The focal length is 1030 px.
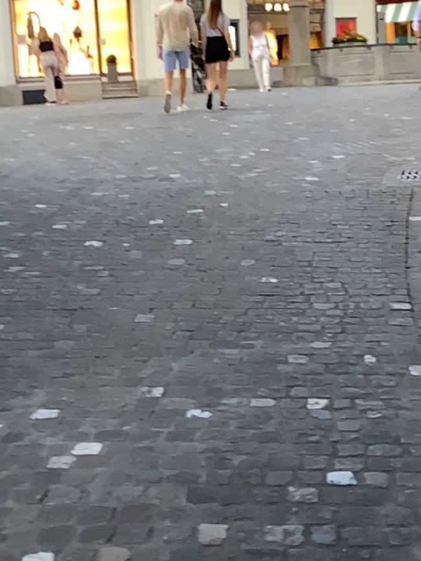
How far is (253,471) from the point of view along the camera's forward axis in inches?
129

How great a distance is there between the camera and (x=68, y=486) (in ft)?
10.6

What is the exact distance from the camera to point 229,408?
376 cm

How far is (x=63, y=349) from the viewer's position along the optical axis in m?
4.45

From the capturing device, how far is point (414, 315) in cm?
464

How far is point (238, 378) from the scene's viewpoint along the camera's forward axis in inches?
159

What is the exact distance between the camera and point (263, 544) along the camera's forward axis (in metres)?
2.86
